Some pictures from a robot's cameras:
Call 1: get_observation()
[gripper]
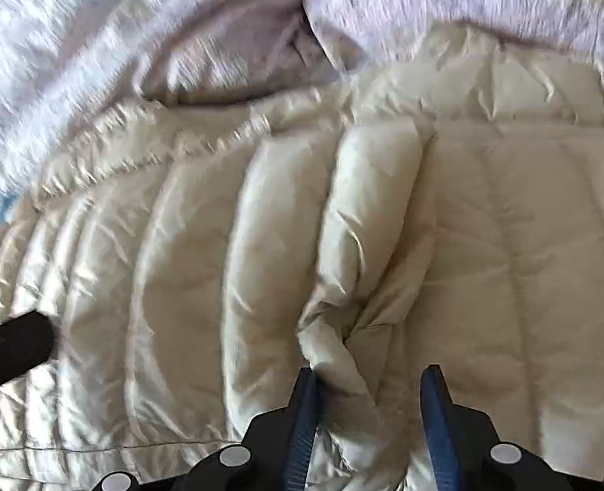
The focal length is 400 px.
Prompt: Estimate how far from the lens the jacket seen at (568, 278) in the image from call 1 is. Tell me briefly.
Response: The depth is 13.2 cm.

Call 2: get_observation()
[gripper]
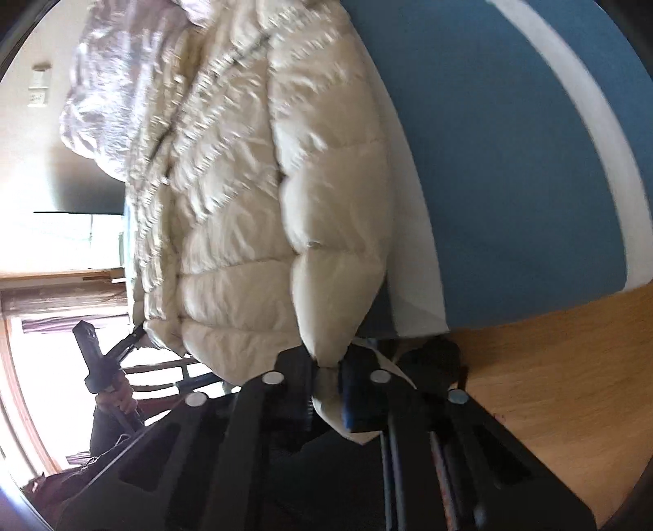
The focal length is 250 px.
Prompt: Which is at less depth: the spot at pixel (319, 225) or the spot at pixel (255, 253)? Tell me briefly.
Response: Closer: the spot at pixel (319, 225)

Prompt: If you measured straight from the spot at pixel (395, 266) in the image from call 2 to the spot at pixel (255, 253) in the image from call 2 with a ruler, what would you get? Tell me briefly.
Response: approx 8.1 cm

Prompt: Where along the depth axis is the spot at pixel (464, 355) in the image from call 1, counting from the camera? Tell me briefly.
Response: Maybe 13.1 cm.

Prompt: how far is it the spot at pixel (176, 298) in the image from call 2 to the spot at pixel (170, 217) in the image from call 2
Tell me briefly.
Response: I'd say 9.3 cm.

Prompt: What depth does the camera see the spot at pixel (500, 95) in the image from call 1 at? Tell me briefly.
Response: Maybe 20.0 cm.

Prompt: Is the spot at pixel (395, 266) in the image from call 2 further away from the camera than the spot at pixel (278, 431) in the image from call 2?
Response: Yes

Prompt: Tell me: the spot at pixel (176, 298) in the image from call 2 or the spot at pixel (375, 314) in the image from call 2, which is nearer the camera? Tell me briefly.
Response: Should be the spot at pixel (375, 314) in the image from call 2.

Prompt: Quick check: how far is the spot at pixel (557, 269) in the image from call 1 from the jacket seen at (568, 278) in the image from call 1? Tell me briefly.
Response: ~0.6 cm

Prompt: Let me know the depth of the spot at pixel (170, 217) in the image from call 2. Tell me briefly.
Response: Depth: 24.0 cm.

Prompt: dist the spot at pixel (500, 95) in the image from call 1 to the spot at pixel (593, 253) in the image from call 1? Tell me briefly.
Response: That's roughly 11.3 cm.

